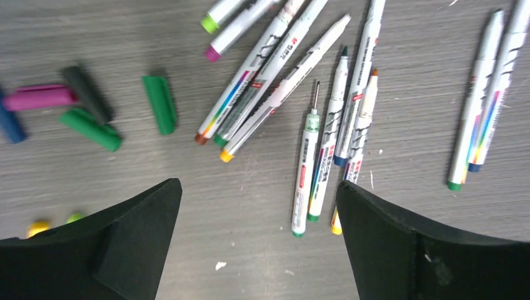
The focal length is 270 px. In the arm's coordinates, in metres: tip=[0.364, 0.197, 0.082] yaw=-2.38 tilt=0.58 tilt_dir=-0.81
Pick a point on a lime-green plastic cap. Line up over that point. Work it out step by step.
Lime-green plastic cap: pixel (209, 23)
Going straight down, the gripper lands at: (257, 154)
Offset right in the picture: about -0.030 m
Offset up in the picture: about 0.089 m
Picture right, in the arm's axes = (cos(yaw), sin(yaw)) = (cos(-2.38), sin(-2.38)) = (-0.724, -0.690)
Picture up, in the arm's axes = (-sin(yaw), cos(yaw)) = (0.690, -0.724)
Move = offset right * picture right + offset up * picture up = -0.030 * (-0.724, -0.690) + 0.089 * (0.690, -0.724) = (0.083, -0.044) m
New position = tip + move = (0.364, 0.197) + (0.083, -0.044) = (0.447, 0.153) m
Distance to move = sqrt(0.083^2 + (-0.044)^2) = 0.094 m
Lined up before the move (within 0.02 m)? 0.094 >= 0.02, so no
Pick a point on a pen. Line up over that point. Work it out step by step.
Pen: pixel (484, 62)
Going straight down, the gripper lands at: (257, 154)
Offset right in the picture: about 0.155 m
Offset up in the picture: about 0.067 m
Picture right, in the arm's axes = (cos(yaw), sin(yaw)) = (cos(-2.38), sin(-2.38)) = (-0.724, -0.690)
Picture up, in the arm's axes = (-sin(yaw), cos(yaw)) = (0.690, -0.724)
Move = offset right * picture right + offset up * picture up = 0.155 * (-0.724, -0.690) + 0.067 * (0.690, -0.724) = (-0.066, -0.155) m
New position = tip + move = (0.364, 0.197) + (-0.066, -0.155) = (0.298, 0.042) m
Distance to move = sqrt((-0.066)^2 + (-0.155)^2) = 0.168 m
Lined up before the move (within 0.02 m)? 0.168 >= 0.02, so no
